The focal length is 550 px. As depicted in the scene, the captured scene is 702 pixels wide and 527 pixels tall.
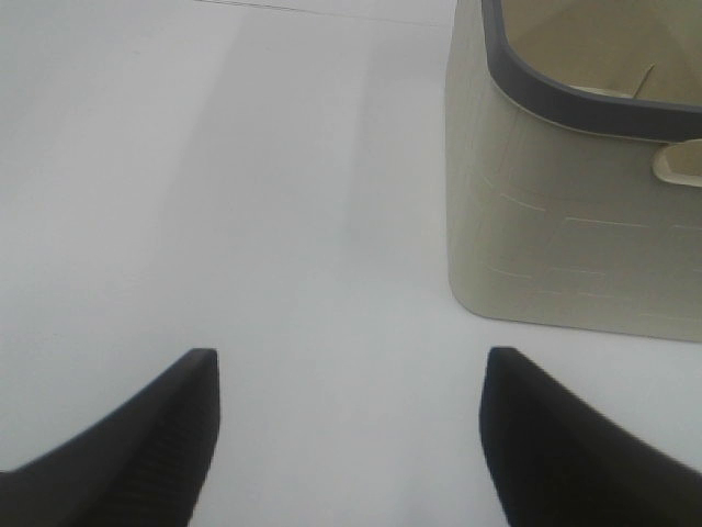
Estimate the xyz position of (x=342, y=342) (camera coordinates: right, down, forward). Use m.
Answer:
(-0.006, 0.071, 0.402)

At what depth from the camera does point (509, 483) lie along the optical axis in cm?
10.5

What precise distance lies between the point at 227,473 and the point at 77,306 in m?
0.170

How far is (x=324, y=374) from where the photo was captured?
0.384 meters

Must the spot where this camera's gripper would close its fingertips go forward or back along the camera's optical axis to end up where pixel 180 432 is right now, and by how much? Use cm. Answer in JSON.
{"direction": "back", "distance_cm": 2.6}

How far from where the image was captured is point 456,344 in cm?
40.7

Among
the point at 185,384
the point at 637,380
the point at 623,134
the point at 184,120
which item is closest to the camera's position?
the point at 185,384

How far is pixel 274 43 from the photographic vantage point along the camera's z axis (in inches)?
25.29

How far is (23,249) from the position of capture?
43.4 cm

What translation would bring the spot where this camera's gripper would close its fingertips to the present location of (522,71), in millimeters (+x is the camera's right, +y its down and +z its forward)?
(80, -112, 139)

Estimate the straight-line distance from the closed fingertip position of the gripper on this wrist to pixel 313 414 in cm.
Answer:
26.1

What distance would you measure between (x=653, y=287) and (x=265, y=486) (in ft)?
0.913

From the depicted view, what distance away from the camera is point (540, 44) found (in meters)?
0.590

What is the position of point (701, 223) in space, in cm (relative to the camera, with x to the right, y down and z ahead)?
(19.5, -1.2, 30.9)

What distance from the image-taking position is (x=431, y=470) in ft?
1.144

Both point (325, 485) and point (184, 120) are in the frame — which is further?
point (184, 120)

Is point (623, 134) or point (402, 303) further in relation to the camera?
point (402, 303)

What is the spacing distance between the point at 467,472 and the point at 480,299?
4.69 inches

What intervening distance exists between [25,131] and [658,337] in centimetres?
57.4

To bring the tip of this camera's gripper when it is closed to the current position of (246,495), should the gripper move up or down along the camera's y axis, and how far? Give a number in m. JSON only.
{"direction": "down", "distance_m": 0.120}

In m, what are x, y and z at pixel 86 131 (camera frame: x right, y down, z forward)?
(-0.251, -0.107, 0.525)

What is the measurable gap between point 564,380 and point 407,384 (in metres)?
0.113

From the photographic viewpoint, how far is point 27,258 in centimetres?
42.9

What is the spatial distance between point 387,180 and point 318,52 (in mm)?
218

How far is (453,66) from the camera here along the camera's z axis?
525mm

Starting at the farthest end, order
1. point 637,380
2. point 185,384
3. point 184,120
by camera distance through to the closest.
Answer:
1. point 184,120
2. point 637,380
3. point 185,384

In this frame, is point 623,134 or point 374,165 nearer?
point 623,134
